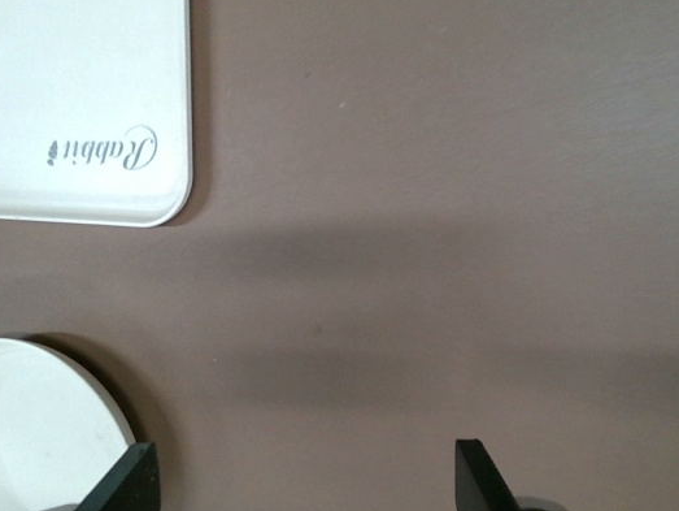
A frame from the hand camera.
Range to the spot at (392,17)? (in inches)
10.3
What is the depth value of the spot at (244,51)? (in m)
0.290
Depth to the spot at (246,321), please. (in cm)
31.4
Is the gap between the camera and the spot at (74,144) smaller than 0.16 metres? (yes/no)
no
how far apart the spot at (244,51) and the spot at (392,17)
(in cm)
8.7
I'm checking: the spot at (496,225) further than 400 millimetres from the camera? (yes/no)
no
